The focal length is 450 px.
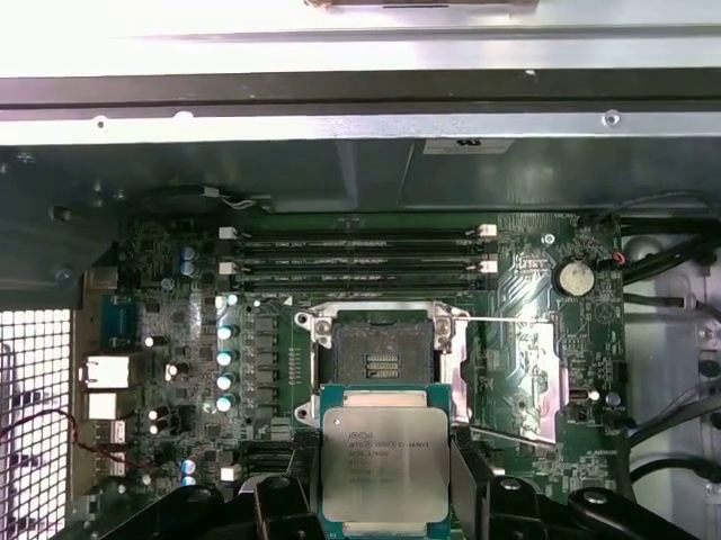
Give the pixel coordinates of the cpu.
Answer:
(385, 461)

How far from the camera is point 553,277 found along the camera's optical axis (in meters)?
0.263

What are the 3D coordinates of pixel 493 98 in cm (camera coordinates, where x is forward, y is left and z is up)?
(11.8, -3.6, 4.7)

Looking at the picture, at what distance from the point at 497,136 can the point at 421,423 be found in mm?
94

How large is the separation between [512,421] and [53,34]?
0.884 ft

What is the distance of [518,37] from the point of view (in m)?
0.118

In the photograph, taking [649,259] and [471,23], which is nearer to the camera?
[471,23]

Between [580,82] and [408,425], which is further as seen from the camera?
[408,425]

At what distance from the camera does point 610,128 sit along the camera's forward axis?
0.385 feet

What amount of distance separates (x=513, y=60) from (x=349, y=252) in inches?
6.33

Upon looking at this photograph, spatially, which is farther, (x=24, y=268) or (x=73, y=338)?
(x=73, y=338)

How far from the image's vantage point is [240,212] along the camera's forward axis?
0.880ft

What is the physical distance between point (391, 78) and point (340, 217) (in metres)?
0.152

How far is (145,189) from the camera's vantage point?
212mm

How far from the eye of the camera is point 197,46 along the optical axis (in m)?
0.121

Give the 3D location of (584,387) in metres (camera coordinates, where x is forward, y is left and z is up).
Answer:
(0.260, -0.132, -0.066)

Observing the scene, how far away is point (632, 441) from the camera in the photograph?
23.8 centimetres

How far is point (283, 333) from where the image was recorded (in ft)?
0.872
